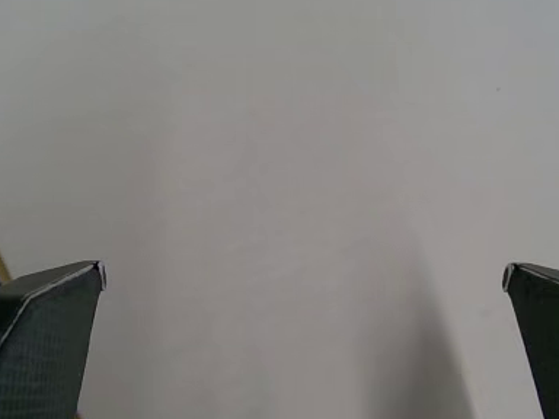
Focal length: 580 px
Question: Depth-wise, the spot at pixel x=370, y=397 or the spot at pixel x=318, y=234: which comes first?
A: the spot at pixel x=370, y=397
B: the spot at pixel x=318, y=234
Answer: A

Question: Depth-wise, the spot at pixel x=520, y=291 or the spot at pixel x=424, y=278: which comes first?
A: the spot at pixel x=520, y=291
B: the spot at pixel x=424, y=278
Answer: A

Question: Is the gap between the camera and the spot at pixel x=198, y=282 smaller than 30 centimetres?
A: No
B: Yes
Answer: B

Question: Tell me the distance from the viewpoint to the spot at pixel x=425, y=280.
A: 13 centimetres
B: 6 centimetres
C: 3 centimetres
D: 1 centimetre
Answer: A

